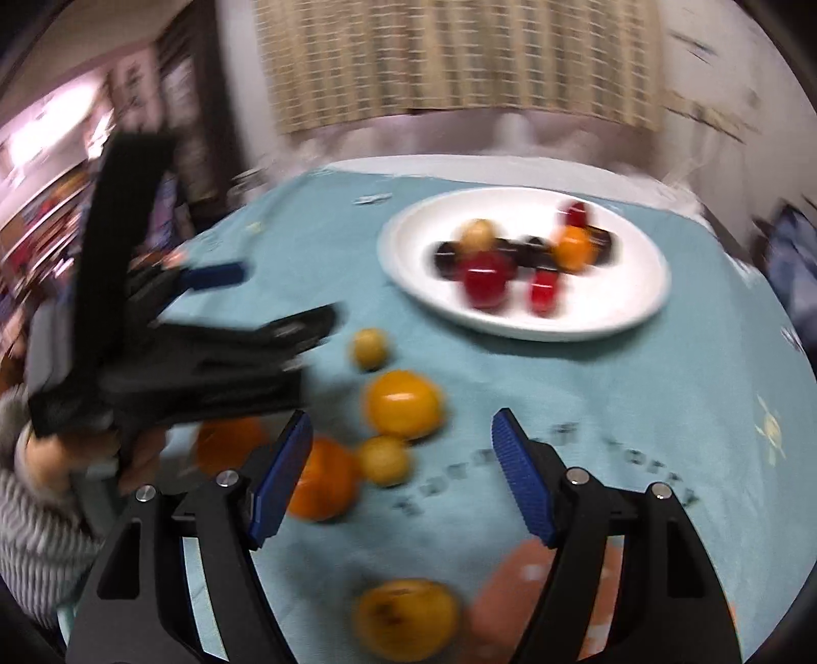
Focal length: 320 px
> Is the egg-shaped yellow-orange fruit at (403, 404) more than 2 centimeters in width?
yep
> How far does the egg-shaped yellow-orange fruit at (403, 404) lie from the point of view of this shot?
I'd say 15.1 centimeters.
